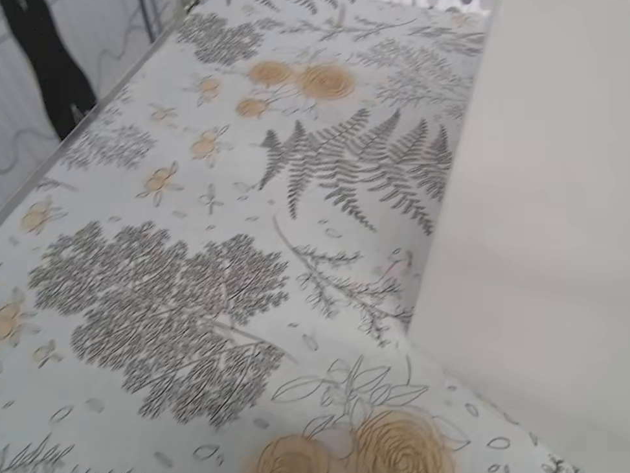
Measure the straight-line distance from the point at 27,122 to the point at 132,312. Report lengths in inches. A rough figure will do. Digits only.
8
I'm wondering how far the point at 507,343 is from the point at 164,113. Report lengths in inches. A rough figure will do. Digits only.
9
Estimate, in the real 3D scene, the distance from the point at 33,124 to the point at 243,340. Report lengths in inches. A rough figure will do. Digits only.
9
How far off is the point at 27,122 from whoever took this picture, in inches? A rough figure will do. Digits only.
13
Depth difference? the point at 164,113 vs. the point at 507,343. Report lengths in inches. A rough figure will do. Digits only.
6
